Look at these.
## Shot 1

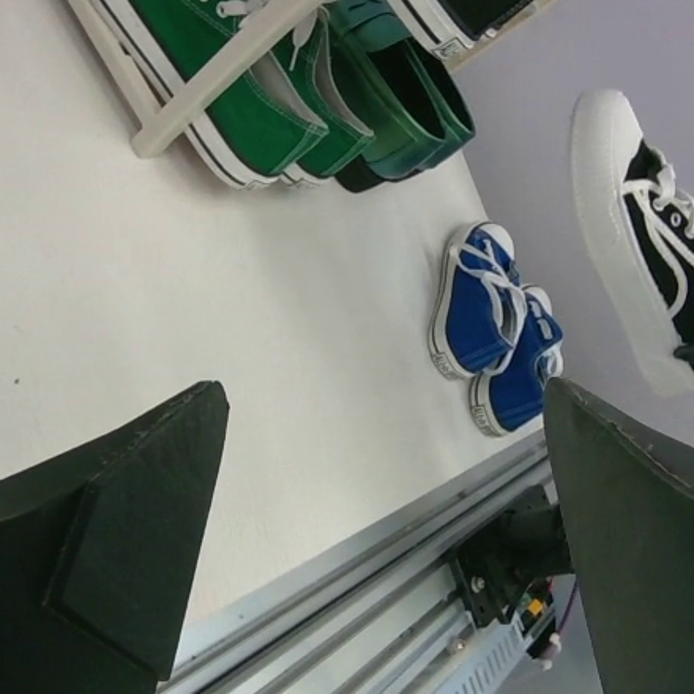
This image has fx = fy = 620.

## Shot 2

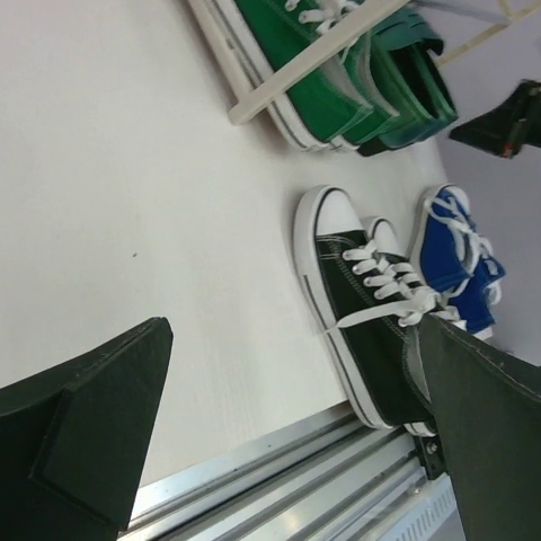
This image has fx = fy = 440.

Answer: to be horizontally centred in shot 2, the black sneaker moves left.
